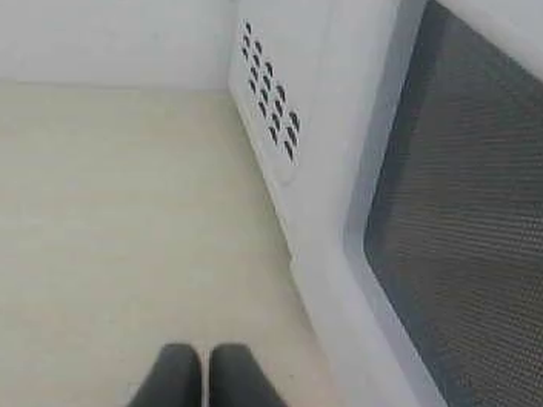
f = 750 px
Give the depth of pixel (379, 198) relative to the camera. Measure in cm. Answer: approx. 35.7 centimetres
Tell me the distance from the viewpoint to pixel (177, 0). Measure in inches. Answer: approx. 23.8 inches
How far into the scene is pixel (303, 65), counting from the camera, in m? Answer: approx. 0.434 metres
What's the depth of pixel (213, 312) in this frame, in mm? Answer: approx. 410 millimetres
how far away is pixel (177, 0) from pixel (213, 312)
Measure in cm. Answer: approx. 29.7 centimetres
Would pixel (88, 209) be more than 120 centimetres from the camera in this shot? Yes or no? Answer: no
